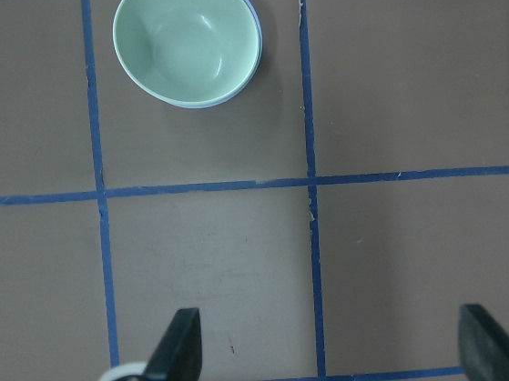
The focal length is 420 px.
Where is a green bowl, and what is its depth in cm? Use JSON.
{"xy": [188, 39], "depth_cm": 46.8}
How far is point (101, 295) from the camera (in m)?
0.491
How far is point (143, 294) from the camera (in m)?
0.492
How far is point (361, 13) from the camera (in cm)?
47.9
